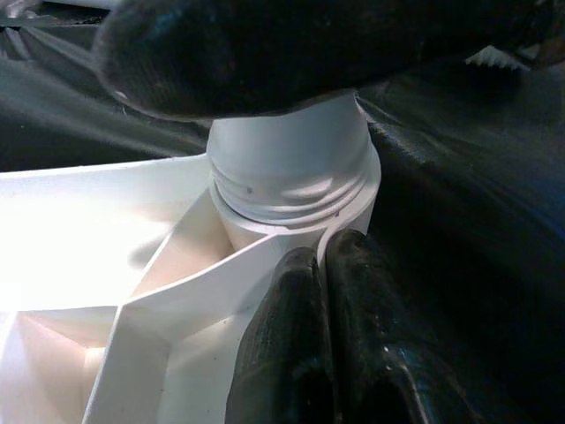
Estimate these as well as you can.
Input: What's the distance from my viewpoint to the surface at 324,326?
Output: 6.4 cm.
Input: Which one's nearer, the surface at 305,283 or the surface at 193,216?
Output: The surface at 305,283.
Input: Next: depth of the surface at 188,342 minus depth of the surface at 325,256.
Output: 5.5 cm.
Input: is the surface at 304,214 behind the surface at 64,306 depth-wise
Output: No.
